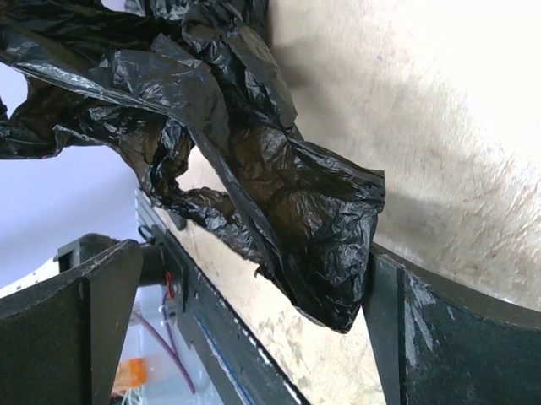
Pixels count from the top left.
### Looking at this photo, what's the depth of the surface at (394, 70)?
0.173 meters.

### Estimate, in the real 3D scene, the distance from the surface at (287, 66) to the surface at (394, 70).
I'd say 0.094 meters.

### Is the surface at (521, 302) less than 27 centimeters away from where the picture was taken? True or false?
true

